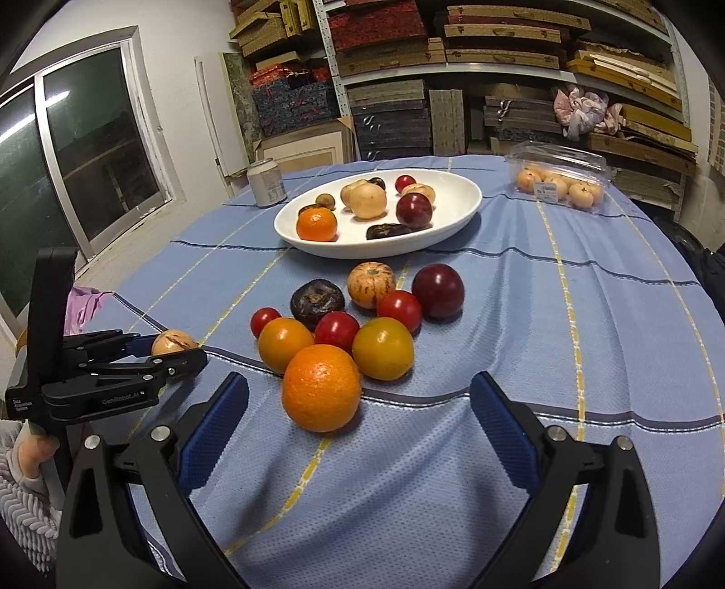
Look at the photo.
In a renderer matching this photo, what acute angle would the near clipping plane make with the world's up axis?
38 deg
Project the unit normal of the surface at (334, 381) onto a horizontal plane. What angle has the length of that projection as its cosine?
56 deg
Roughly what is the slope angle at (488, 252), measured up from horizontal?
0 deg
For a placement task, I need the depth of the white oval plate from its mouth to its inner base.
32 mm
